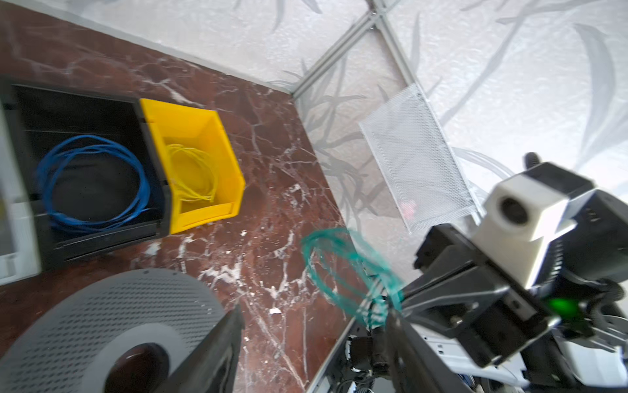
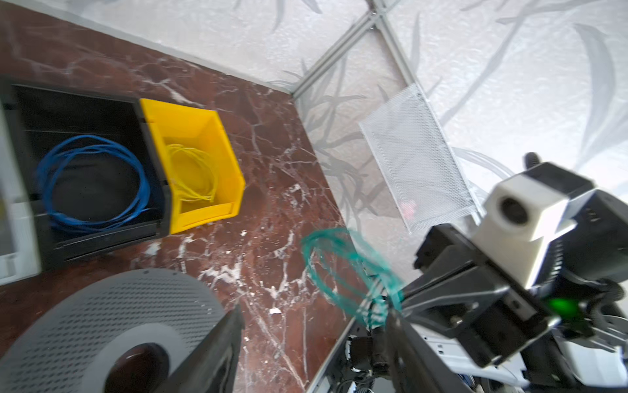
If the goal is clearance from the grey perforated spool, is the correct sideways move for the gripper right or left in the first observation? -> right
